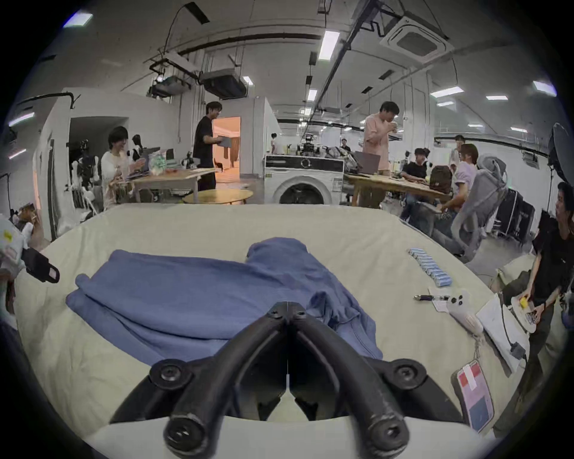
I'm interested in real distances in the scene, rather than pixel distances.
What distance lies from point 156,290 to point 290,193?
112.4 cm

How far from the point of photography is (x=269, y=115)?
5.71 m

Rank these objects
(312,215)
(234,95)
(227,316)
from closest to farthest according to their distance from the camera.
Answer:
(227,316) < (312,215) < (234,95)

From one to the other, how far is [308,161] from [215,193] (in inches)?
45.59

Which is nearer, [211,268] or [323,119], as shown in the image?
[211,268]

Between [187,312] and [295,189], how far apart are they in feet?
3.73

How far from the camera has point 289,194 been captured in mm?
1284

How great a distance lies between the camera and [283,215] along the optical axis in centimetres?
78.3

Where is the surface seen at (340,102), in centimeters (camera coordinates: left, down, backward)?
(-254.0, -605.3, -631.6)

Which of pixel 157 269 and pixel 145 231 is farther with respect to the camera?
pixel 145 231

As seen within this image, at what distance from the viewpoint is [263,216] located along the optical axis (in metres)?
0.76

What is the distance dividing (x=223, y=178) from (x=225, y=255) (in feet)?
19.38

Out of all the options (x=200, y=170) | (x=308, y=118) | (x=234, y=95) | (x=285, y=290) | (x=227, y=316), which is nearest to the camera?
(x=227, y=316)

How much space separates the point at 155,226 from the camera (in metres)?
0.59

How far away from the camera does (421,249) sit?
19.60 inches

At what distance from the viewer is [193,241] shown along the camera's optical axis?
501 mm

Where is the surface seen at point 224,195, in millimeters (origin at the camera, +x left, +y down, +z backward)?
(675, -372, -1729)

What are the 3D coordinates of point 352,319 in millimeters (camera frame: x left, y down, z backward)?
(-109, 150, -246)

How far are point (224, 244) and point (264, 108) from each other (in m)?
6.26

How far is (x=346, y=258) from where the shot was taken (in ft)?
1.47

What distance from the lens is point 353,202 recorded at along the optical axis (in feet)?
4.27

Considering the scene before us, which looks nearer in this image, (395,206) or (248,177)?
(395,206)

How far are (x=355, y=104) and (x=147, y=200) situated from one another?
894.7 centimetres
